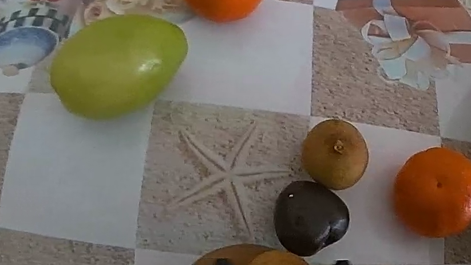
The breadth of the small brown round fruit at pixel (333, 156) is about 0.025 m.
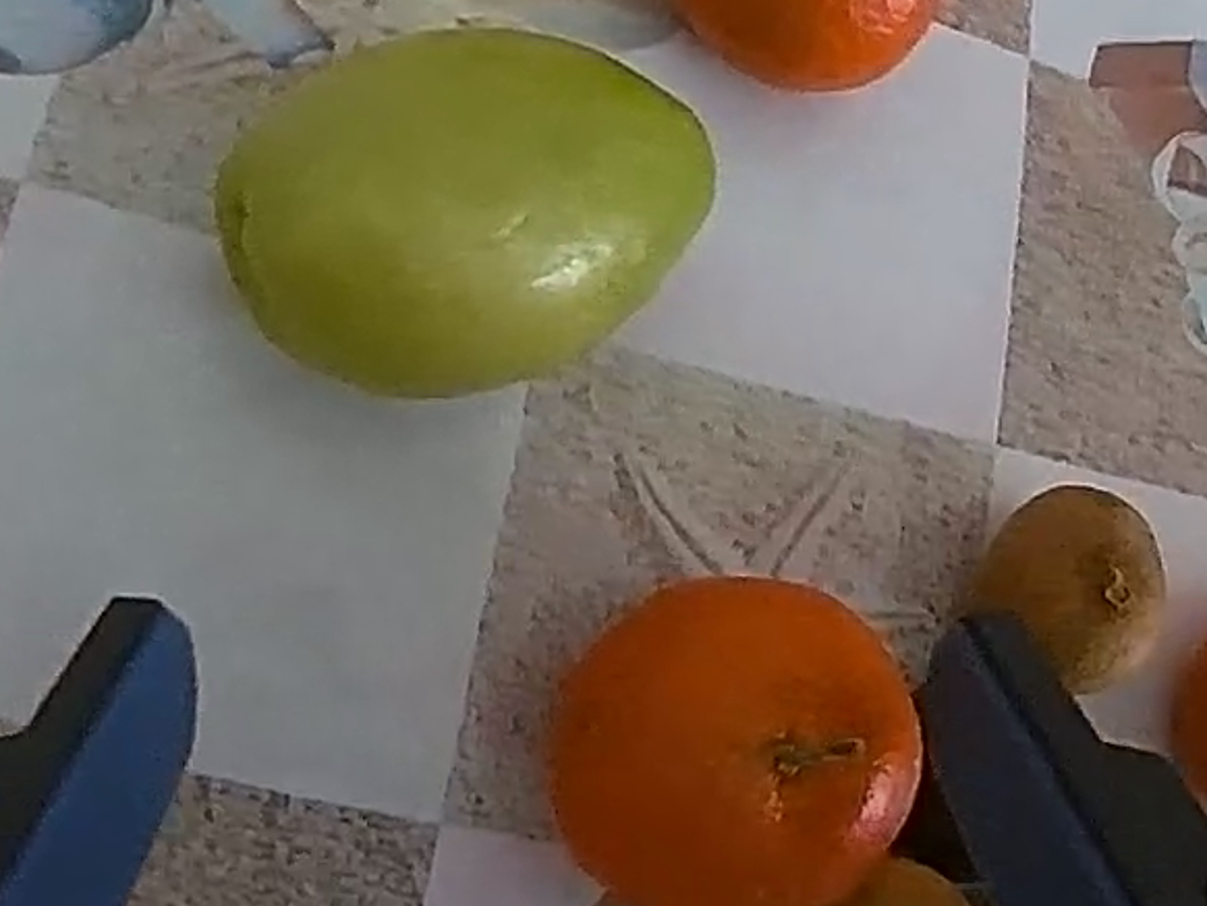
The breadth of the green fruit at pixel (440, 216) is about 0.037 m.
